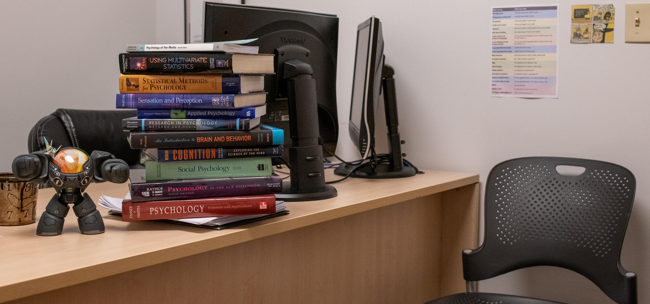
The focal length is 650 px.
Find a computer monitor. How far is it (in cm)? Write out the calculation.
Location: (368, 108)
Opposite edges: (369, 18), (377, 178)
Apparent size = sqrt((377 - 369)**2 + (178 - 18)**2) = 160 px
Actual size ~ 35.1 cm
Depth = focal length * actual size / apparent size = 650 * 35.1 / 160 = 142.6 cm
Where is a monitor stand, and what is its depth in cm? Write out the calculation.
Location: (303, 138)
Opposite edges: (301, 53), (308, 200)
Apparent size = sqrt((308 - 301)**2 + (200 - 53)**2) = 147 px
Actual size ~ 27.0 cm
Depth = focal length * actual size / apparent size = 650 * 27.0 / 147 = 119.4 cm
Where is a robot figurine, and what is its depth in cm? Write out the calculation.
Location: (69, 184)
Opposite edges: (13, 172), (124, 181)
Apparent size = sqrt((124 - 13)**2 + (181 - 172)**2) = 111 px
Actual size ~ 16.1 cm
Depth = focal length * actual size / apparent size = 650 * 16.1 / 111 = 94.3 cm
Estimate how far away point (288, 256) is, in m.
1.252
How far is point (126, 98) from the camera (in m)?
1.020
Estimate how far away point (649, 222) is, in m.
1.403
